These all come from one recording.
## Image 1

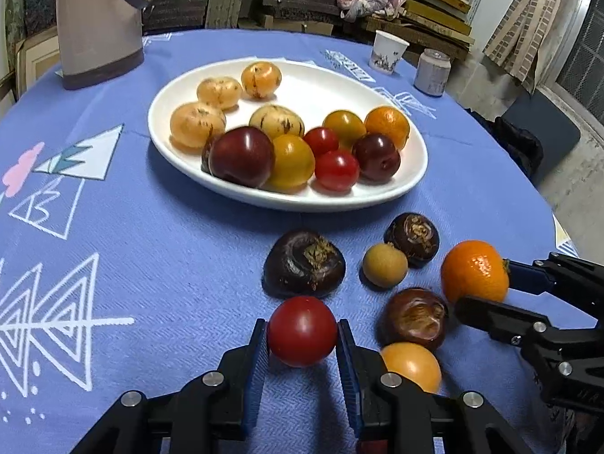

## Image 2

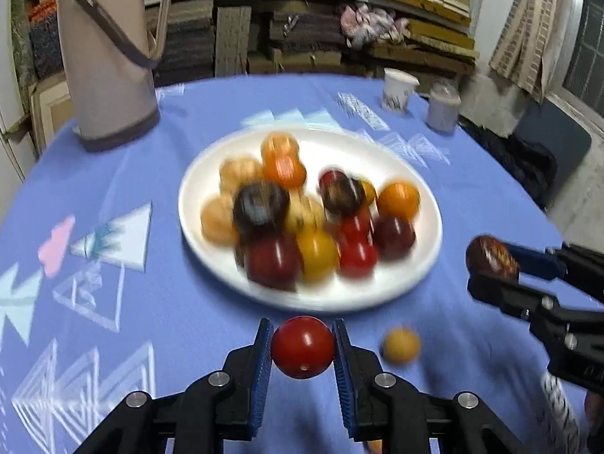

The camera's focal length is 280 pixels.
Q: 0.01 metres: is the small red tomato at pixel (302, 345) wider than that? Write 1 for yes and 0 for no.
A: 1
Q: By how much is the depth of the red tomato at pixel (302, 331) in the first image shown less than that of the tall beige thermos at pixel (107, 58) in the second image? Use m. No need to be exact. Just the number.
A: 0.13
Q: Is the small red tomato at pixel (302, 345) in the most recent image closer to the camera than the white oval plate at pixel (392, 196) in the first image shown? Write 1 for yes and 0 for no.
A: 1
